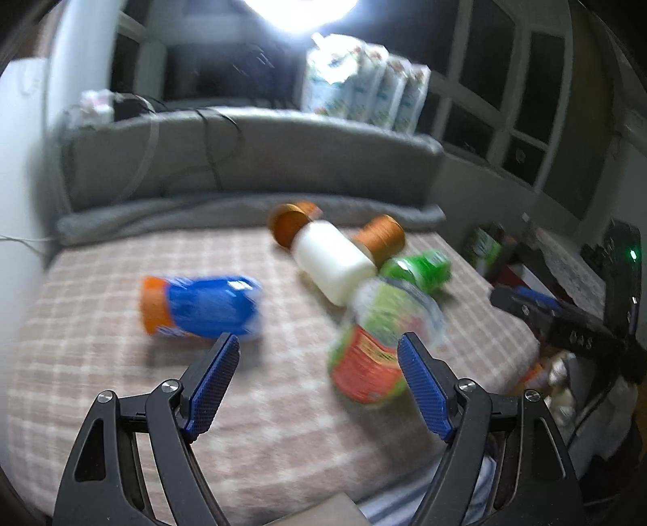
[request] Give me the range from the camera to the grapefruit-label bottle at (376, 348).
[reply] Looks like 6.3 inches.
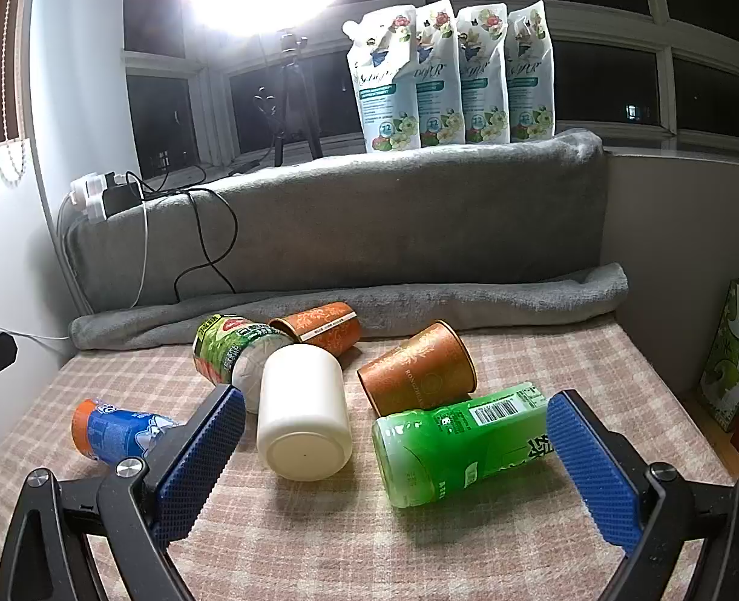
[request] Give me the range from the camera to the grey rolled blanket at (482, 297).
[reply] Looks like 15.1 inches.
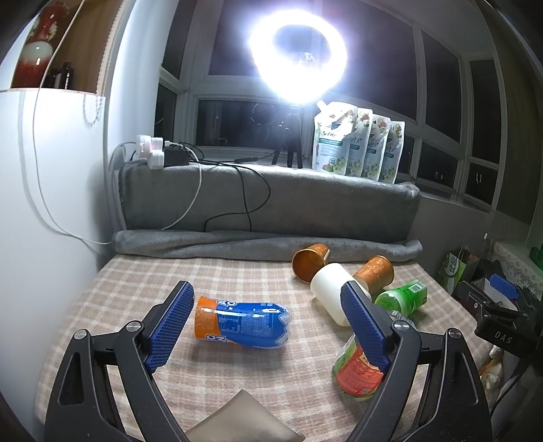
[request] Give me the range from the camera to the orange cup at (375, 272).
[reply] Looks like 13.9 inches.
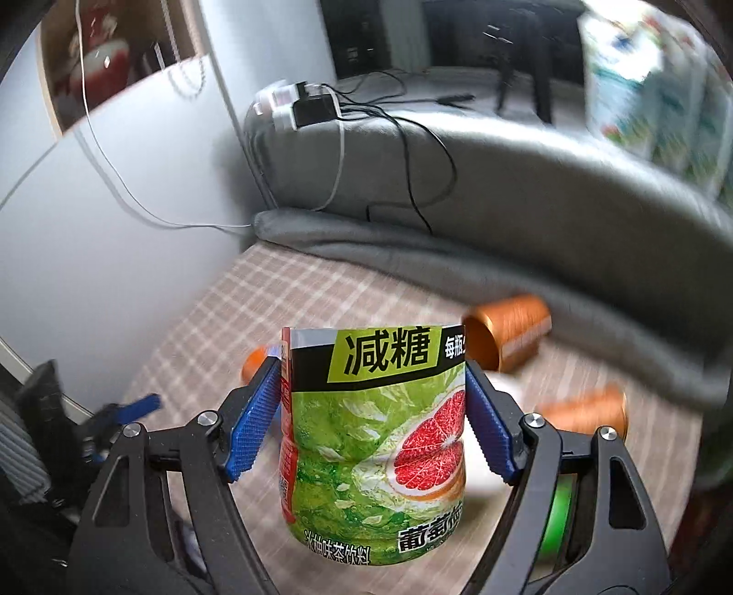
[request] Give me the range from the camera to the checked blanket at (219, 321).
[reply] Looks like 15.2 inches.
